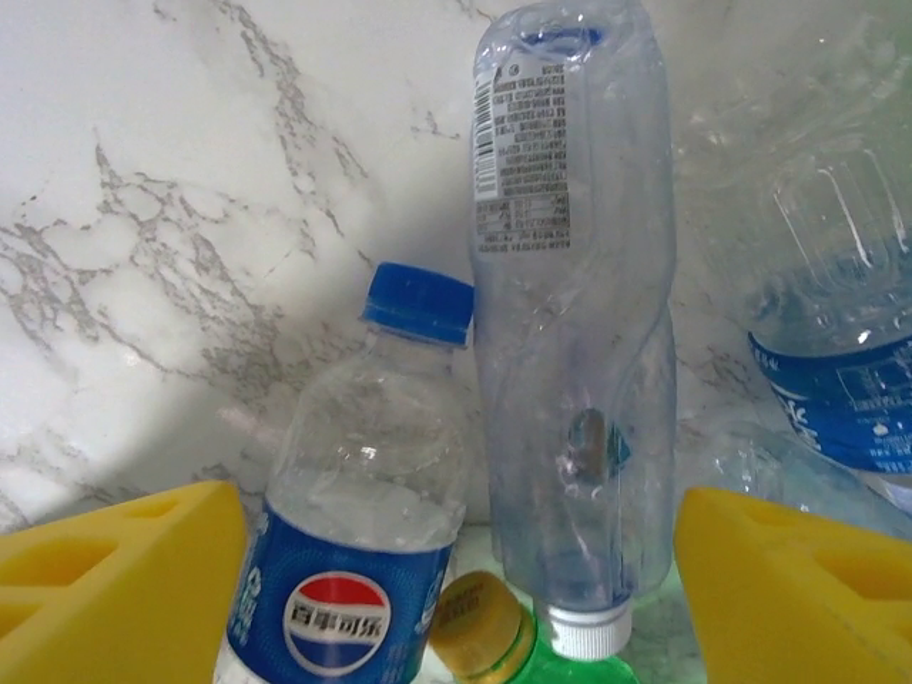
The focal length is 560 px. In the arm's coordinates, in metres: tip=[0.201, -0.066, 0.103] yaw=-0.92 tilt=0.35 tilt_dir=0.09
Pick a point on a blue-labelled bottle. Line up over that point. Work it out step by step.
Blue-labelled bottle: pixel (362, 513)
Where the gripper would land: (419, 401)
Offset right in the image ≈ -0.017 m
Offset up in the image ≈ -0.024 m
Image right, in the arm's axes = (cos(yaw), sin(yaw)) = (cos(-0.92), sin(-0.92)) = (0.606, -0.796)
Image up, in the arm's axes = (-sin(yaw), cos(yaw)) = (0.796, 0.606)
Move = offset right × image right + offset up × image up = -0.017 × (0.606, -0.796) + (-0.024) × (0.796, 0.606) = (-0.029, -0.001) m
Target = tip + move = (0.201, -0.066) + (-0.029, -0.001) = (0.172, -0.067) m
Length of the move = √((-0.029)² + (-0.001)²) = 0.029 m
Lined up before the move (within 0.02 m)? 0.029 ≥ 0.02, so no
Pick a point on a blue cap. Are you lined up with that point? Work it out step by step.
Blue cap: pixel (419, 302)
Where the gripper would land: (419, 401)
Offset right in the image ≈ 0.001 m
Offset up in the image ≈ 0.026 m
Image right, in the arm's axes = (cos(yaw), sin(yaw)) = (cos(-0.92), sin(-0.92)) = (0.606, -0.796)
Image up, in the arm's axes = (-sin(yaw), cos(yaw)) = (0.796, 0.606)
Move = offset right × image right + offset up × image up = 0.001 × (0.606, -0.796) + 0.026 × (0.796, 0.606) = (0.021, 0.015) m
Target = tip + move = (0.201, -0.066) + (0.021, 0.015) = (0.222, -0.051) m
Length of the move = √(0.021² + 0.015²) = 0.026 m
Lined up (within 0.02 m)? 0.026 ≥ 0.02, so no
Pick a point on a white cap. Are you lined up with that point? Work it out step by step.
White cap: pixel (596, 634)
Where the gripper would land: (419, 401)
Offset right in the image ≈ 0.052 m
Offset up in the image ≈ -0.075 m
Image right, in the arm's axes = (cos(yaw), sin(yaw)) = (cos(-0.92), sin(-0.92)) = (0.606, -0.796)
Image up, in the arm's axes = (-sin(yaw), cos(yaw)) = (0.796, 0.606)
Move = offset right × image right + offset up × image up = 0.052 × (0.606, -0.796) + (-0.075) × (0.796, 0.606) = (-0.028, -0.087) m
Target = tip + move = (0.201, -0.066) + (-0.028, -0.087) = (0.173, -0.153) m
Length of the move = √((-0.028)² + (-0.087)²) = 0.091 m
Lined up (within 0.02 m)? 0.091 ≥ 0.02, so no
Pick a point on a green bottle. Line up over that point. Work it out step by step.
Green bottle: pixel (482, 637)
Where the gripper would land: (419, 401)
Offset right in the image ≈ 0.018 m
Offset up in the image ≈ -0.074 m
Image right, in the arm's axes = (cos(yaw), sin(yaw)) = (cos(-0.92), sin(-0.92)) = (0.606, -0.796)
Image up, in the arm's axes = (-sin(yaw), cos(yaw)) = (0.796, 0.606)
Move = offset right × image right + offset up × image up = 0.018 × (0.606, -0.796) + (-0.074) × (0.796, 0.606) = (-0.048, -0.059) m
Target = tip + move = (0.201, -0.066) + (-0.048, -0.059) = (0.153, -0.125) m
Length of the move = √((-0.048)² + (-0.059)²) = 0.076 m
Lined up before the move (within 0.02 m)? 0.076 ≥ 0.02, so no
